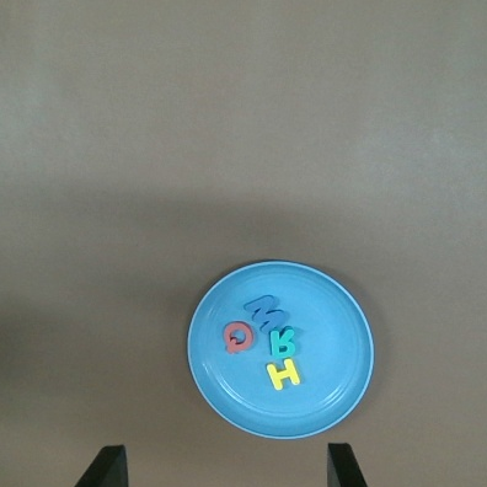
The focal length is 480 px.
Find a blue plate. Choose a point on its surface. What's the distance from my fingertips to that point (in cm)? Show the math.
Where the fingertips would meet: at (227, 460), depth ≈ 16.4 cm
Blue plate: at (282, 315), depth ≈ 51.1 cm
Ahead = object depth - fingertip depth = 51.1 - 16.4 = 34.7 cm
Right of the fingertips ≈ 3.6 cm
Down from the fingertips ≈ -3.0 cm
Total distance = sqrt(ahead^2 + right^2 + down^2) = sqrt(34.7^2 + 3.6^2 + (-3.0)^2) = 35.0 cm
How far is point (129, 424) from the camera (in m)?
0.57
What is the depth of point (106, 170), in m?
0.52
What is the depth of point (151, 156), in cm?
50.8
